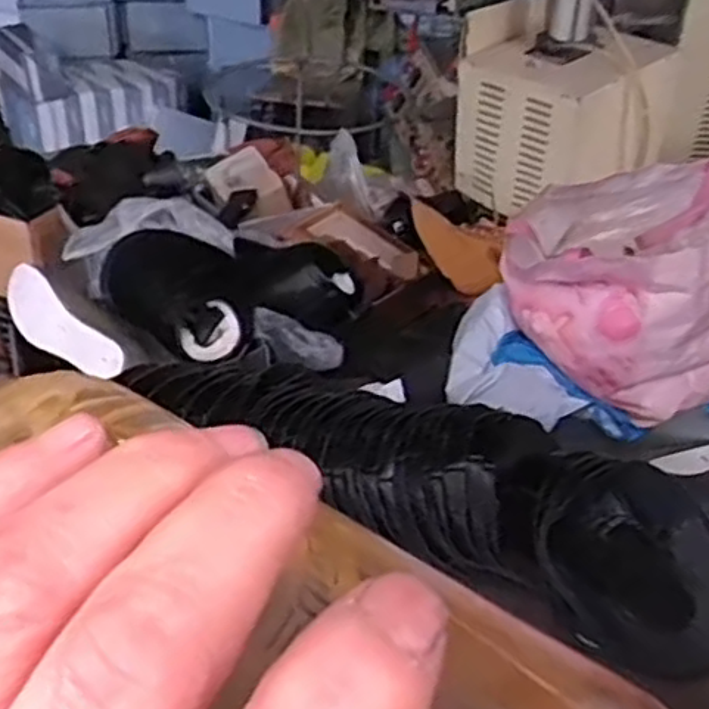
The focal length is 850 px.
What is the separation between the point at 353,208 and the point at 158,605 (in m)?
1.564

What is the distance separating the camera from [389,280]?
138.1cm

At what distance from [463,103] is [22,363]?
0.830 m

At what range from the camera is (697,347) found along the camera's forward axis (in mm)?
1076

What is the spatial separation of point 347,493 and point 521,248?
1.202 feet

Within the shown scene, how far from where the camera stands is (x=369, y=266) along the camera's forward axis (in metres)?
1.363

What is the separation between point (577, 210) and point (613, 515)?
0.414m

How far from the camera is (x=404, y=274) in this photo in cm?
150.3

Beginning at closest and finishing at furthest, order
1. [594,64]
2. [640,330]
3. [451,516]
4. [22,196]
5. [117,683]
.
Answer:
1. [117,683]
2. [451,516]
3. [640,330]
4. [594,64]
5. [22,196]

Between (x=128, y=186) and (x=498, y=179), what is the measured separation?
65.8 cm

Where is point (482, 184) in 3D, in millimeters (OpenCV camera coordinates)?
(232, -307, 1520)

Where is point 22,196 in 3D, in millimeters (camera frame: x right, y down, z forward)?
(-833, -398, 2176)

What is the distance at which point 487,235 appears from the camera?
134.8cm

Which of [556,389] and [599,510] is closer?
[599,510]

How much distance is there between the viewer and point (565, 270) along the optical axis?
1.022 metres

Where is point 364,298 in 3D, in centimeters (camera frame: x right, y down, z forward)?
(1.7, -8.8, 132.6)

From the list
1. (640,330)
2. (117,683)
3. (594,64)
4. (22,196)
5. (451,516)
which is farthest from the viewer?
(22,196)

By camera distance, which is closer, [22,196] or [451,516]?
[451,516]

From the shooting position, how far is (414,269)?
147.2cm

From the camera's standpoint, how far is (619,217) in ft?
3.747

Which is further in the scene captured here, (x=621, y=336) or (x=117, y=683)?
(x=621, y=336)

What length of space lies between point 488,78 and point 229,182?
47.6 centimetres

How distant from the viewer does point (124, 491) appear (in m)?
0.124
